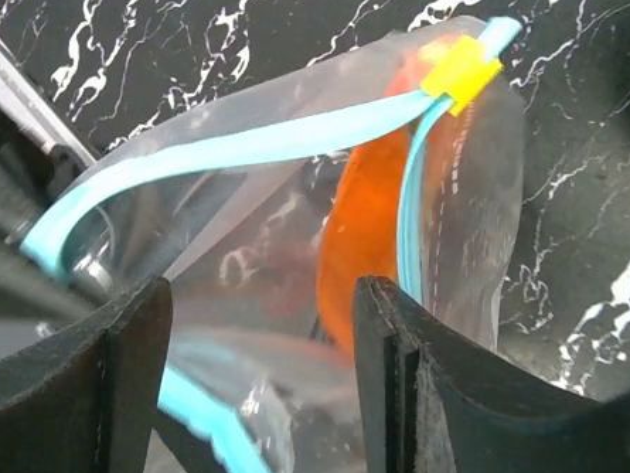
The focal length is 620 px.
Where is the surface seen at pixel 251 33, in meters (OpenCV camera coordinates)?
(-0.048, -0.152, 0.451)

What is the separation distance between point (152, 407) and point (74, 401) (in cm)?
5.0

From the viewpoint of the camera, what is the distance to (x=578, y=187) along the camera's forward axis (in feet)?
1.146

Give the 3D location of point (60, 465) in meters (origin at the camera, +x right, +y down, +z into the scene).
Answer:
(-0.032, 0.029, 0.077)

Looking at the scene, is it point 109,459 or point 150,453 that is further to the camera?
point 150,453

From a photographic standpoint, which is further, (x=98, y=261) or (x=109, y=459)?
(x=98, y=261)

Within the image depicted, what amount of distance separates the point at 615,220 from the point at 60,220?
29.9 cm

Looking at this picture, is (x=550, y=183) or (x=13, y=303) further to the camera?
(x=550, y=183)

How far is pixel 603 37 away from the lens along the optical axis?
34.4 centimetres

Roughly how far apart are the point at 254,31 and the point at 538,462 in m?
0.439

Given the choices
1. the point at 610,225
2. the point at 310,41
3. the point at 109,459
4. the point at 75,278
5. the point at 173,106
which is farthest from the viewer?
the point at 173,106

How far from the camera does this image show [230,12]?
1.508 feet

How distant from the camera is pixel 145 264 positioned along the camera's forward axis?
0.162m

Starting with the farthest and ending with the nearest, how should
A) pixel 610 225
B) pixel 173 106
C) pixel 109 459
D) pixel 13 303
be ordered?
pixel 173 106 > pixel 610 225 > pixel 13 303 > pixel 109 459

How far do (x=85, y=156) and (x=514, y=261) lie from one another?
365mm

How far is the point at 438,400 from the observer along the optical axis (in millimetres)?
74

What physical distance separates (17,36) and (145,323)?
558 millimetres

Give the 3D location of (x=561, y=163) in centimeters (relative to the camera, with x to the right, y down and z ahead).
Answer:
(14.0, -4.2, 35.4)

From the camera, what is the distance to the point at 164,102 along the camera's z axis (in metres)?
0.487

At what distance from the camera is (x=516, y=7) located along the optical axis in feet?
1.198

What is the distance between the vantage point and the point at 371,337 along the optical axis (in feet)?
0.399

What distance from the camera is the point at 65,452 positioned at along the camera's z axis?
7.9 cm

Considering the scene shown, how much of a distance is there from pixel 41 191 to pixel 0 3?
51.6cm
